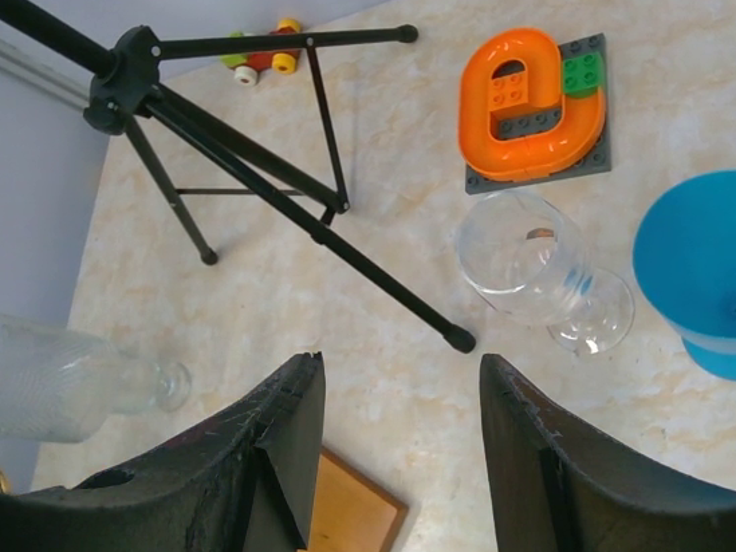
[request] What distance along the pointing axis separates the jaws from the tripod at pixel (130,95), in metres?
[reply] 0.249m ahead.
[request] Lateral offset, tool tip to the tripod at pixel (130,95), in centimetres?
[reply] That's 17.6cm left.
